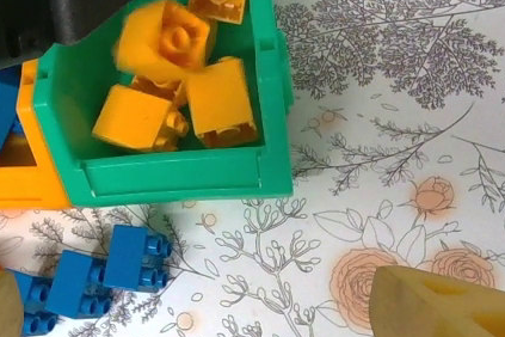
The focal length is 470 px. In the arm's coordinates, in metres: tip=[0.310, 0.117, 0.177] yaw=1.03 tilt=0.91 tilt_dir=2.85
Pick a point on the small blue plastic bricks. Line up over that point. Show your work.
Small blue plastic bricks: at (92, 279)
Where the gripper would land: (291, 312)
Error right in the picture: about -0.098 m
Error up in the picture: about 0.018 m
Picture right, in the arm's axes = (cos(yaw), sin(yaw)) = (cos(1.03), sin(1.03)) = (0.515, 0.857)
Picture up, in the arm's axes = (-sin(yaw), cos(yaw)) = (-0.857, 0.515)
Move = error right * picture right + error up * picture up = -0.098 * (0.515, 0.857) + 0.018 * (-0.857, 0.515) = (-0.066, -0.075) m
New position = tip + move = (0.310, 0.117) + (-0.066, -0.075) = (0.244, 0.042) m
Distance to move = sqrt((-0.066)^2 + (-0.075)^2) = 0.100 m
Already lined up (within 0.02 m)? 0.100 >= 0.02, so no
